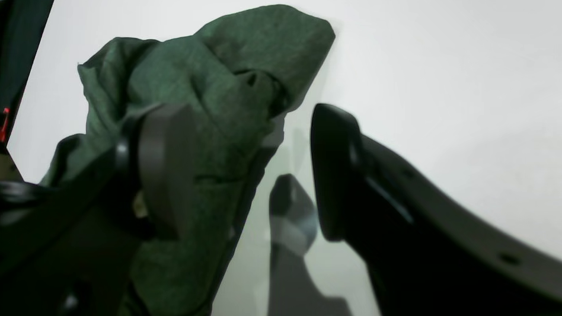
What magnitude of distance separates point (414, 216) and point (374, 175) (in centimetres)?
1.4

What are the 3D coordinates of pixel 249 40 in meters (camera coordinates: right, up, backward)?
(-0.020, 0.073, -0.199)

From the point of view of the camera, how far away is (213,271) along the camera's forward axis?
0.193 m

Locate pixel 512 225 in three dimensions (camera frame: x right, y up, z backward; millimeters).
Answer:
(91, -27, -133)

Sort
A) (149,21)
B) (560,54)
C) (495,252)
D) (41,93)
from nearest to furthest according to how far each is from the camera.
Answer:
1. (495,252)
2. (560,54)
3. (149,21)
4. (41,93)

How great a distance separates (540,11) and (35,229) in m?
0.188

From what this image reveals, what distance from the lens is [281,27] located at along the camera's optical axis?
0.620 ft

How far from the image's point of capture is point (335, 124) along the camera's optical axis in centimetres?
9.3

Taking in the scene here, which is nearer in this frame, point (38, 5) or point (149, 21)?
point (149, 21)

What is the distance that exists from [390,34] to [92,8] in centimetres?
35.4

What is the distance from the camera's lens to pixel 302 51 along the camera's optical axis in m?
0.178

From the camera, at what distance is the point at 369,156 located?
0.082 metres

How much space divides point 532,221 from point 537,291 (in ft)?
0.340

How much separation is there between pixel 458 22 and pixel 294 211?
125mm

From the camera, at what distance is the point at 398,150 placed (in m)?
0.160

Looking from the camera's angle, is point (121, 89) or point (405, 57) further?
point (121, 89)

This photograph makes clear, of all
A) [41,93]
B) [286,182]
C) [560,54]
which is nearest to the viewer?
[560,54]

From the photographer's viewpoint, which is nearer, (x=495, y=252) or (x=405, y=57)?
(x=495, y=252)

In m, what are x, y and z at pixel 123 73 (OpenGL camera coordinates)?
(-0.122, 0.066, -0.245)

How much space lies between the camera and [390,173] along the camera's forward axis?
0.077 m

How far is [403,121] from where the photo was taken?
16.0 centimetres

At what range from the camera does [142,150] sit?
0.080m

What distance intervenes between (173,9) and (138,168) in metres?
0.242
